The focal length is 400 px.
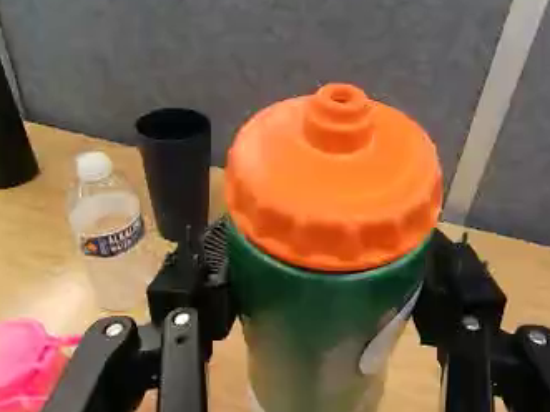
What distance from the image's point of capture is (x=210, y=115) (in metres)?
0.70

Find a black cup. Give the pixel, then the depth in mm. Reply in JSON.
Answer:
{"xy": [175, 171], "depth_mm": 497}

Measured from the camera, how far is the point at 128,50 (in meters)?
0.67

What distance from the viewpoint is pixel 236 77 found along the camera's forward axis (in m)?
0.63

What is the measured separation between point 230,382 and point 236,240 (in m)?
0.35

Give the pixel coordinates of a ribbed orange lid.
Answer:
(336, 181)

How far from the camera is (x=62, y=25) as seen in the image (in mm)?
685

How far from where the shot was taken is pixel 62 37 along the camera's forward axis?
0.70 meters

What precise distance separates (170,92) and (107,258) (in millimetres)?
361

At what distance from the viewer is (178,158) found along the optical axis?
485 mm

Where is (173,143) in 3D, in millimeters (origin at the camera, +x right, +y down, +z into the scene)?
(-115, -74, 470)

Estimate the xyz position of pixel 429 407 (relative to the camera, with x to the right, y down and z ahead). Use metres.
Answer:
(0.157, 0.201, 0.412)

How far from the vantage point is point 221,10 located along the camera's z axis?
57.4 centimetres

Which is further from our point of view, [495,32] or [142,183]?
[142,183]

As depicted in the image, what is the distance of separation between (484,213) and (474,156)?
110mm

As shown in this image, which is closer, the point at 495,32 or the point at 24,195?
the point at 495,32

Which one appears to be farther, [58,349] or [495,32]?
[495,32]

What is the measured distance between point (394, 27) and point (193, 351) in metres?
0.51

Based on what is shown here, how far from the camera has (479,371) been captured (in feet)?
0.36

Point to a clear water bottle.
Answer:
[107,226]
